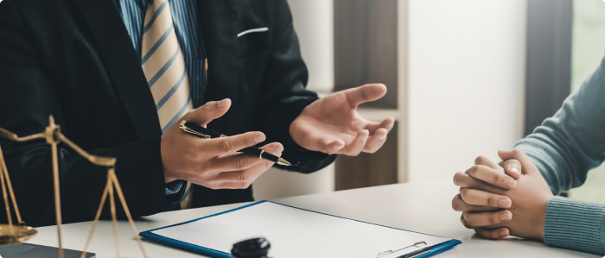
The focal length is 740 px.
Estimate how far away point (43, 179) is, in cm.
88.8
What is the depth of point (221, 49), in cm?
116.5
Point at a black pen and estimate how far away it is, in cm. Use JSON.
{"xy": [215, 135], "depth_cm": 83.9}
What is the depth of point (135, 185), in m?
0.863
